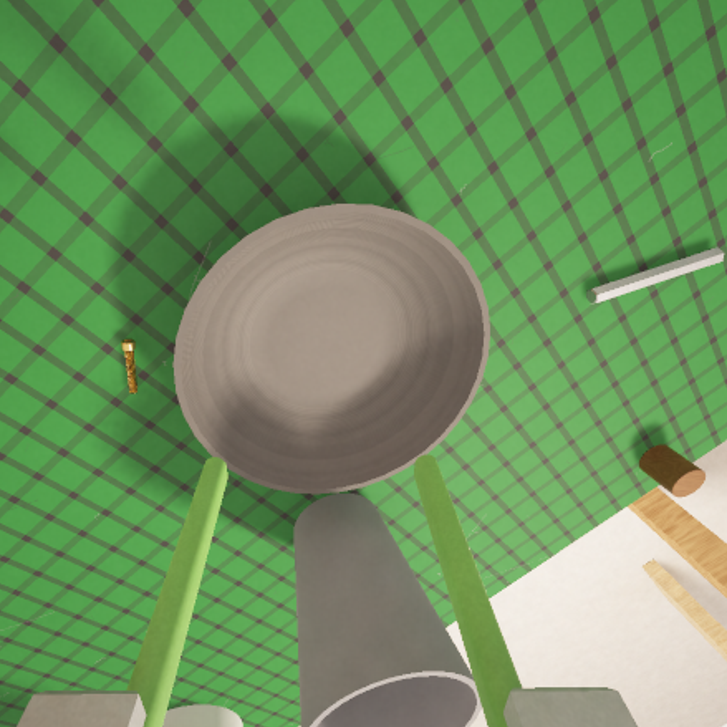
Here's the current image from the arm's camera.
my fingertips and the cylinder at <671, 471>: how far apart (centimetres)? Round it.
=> 29
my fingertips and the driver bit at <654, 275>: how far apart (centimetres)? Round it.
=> 22
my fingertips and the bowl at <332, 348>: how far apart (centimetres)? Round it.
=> 10
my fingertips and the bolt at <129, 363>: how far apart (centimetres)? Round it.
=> 12
